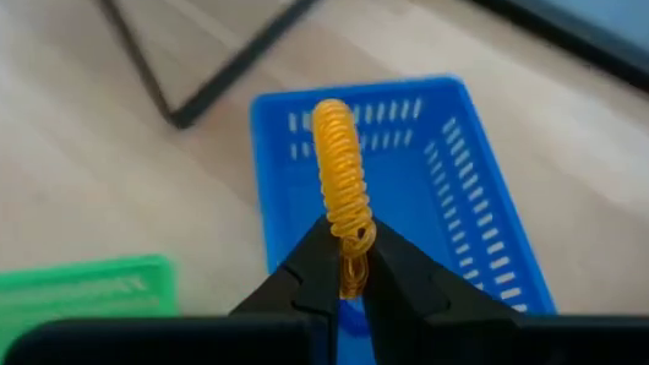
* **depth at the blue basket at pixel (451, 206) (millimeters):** 231
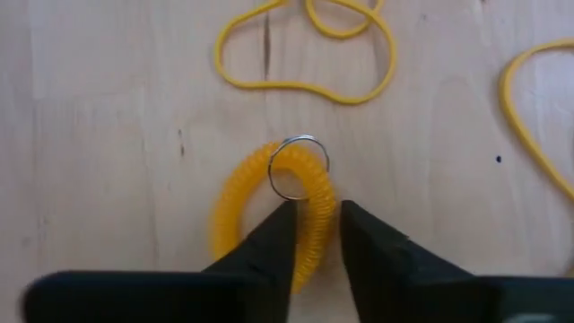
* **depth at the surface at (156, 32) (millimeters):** 112
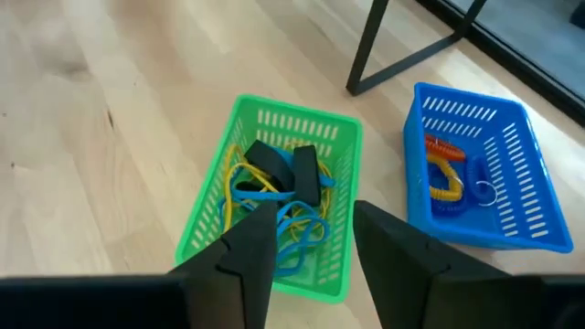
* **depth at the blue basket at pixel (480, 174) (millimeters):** 306
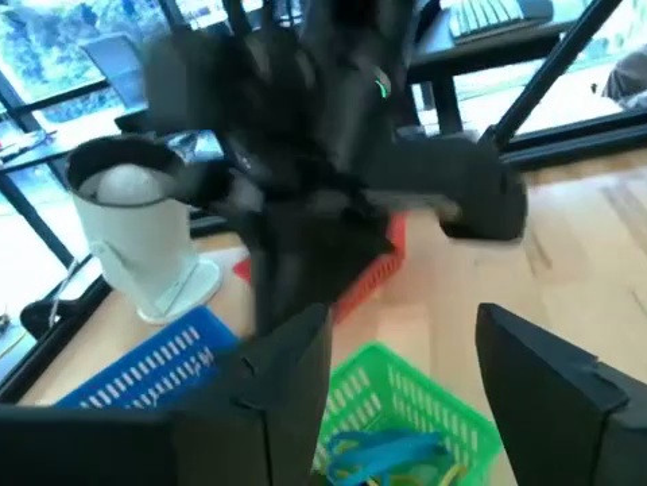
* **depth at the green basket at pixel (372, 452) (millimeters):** 268
